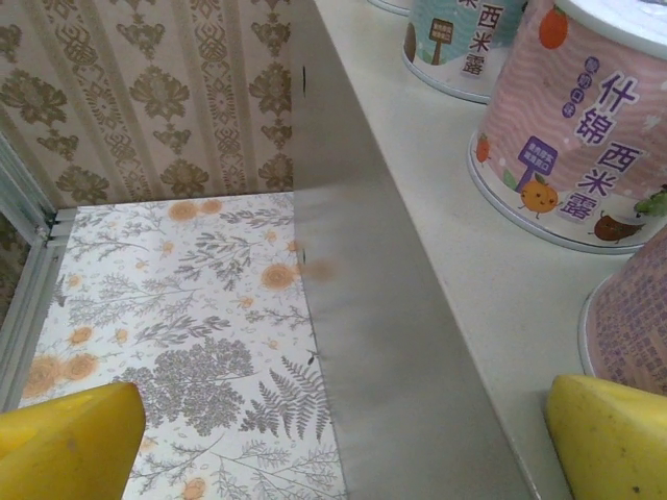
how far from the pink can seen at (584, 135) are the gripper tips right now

9.0 cm

